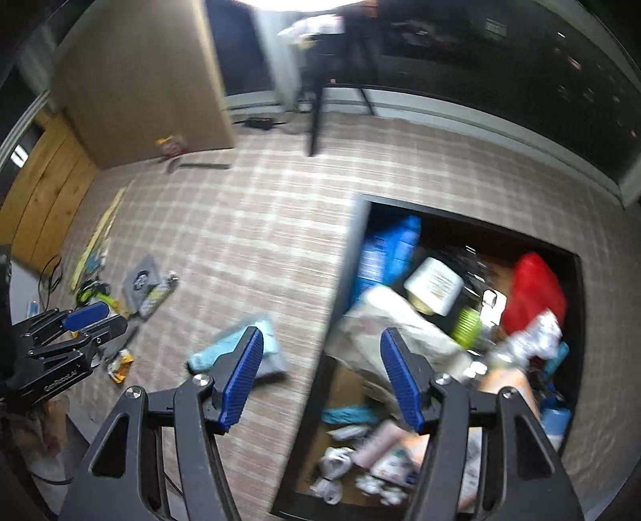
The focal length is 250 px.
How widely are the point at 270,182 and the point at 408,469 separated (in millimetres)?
368

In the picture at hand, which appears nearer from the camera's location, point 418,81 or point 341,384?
point 341,384

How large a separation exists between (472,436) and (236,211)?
1.164 feet

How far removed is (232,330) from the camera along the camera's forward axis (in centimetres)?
25.5

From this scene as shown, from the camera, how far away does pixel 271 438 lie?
0.21 metres

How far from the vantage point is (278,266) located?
11.00 inches

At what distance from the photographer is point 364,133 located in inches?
13.50

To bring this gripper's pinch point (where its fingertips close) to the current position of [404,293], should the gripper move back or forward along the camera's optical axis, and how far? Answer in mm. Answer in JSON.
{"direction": "forward", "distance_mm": 63}

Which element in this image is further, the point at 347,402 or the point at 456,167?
the point at 456,167

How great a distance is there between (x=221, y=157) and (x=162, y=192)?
127 millimetres

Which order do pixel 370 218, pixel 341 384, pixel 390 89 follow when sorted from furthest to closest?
pixel 390 89
pixel 370 218
pixel 341 384

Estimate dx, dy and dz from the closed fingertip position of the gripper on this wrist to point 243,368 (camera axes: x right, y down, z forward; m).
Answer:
(-0.029, 0.000, -0.048)

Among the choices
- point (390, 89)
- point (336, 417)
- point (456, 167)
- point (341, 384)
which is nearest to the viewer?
point (336, 417)

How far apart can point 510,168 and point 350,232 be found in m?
0.32

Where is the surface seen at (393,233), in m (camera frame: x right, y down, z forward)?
(0.077, -0.036, 0.250)

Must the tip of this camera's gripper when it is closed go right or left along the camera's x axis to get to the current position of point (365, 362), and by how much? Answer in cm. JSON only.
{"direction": "right", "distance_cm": 3.1}

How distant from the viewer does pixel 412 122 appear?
1.128 ft

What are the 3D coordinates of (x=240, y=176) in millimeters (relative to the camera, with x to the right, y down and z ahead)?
(-120, -137, 341)

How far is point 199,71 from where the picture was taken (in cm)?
24.5

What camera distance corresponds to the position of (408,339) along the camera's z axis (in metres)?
0.16

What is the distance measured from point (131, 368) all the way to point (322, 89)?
46.4cm

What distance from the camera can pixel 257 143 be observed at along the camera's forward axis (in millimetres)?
366

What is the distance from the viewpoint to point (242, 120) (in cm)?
40.0

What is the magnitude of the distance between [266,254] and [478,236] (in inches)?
9.57

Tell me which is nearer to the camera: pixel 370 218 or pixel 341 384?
pixel 341 384

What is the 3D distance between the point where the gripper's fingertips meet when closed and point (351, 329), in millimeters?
45

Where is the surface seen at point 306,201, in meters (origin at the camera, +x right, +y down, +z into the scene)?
(-0.017, -0.084, 0.307)
